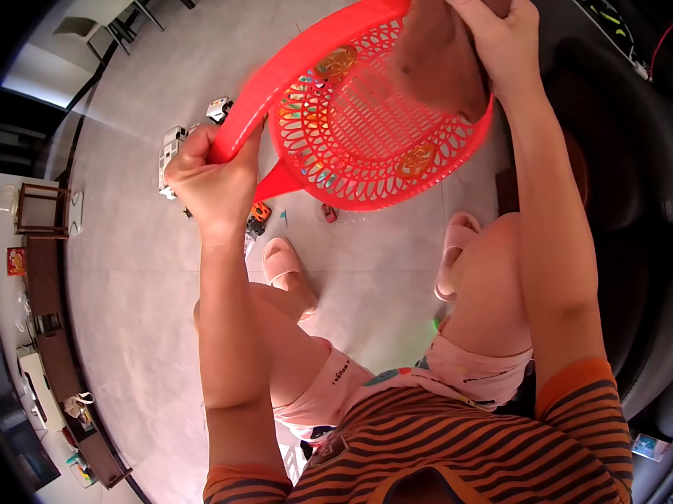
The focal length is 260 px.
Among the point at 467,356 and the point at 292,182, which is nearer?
the point at 467,356

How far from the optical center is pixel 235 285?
8.75 inches

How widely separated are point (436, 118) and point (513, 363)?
43.0cm

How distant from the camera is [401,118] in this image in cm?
44.2

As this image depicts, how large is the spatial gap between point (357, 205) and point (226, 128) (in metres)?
0.336

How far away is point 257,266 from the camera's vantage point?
2.497ft

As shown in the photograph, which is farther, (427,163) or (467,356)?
(427,163)

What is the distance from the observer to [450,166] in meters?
0.356

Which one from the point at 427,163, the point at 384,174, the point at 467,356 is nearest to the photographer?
the point at 467,356

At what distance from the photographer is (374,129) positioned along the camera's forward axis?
1.576ft

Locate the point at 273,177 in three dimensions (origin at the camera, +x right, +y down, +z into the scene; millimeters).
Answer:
(-125, -149, 490)

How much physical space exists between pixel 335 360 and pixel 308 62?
1.304 ft

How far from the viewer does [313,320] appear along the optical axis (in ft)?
2.398

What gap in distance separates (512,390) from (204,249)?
45.0 cm

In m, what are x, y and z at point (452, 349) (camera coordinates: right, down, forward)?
(0.169, 0.144, 0.334)

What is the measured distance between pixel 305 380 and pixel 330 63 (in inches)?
21.28

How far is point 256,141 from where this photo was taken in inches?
7.37

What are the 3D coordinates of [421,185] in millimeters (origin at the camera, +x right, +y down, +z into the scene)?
(137, -111, 401)

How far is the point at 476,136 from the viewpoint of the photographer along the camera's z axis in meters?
0.301

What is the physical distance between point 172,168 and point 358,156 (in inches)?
16.95

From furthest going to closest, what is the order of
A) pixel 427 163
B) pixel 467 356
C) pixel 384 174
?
1. pixel 384 174
2. pixel 427 163
3. pixel 467 356

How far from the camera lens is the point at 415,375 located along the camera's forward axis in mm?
344
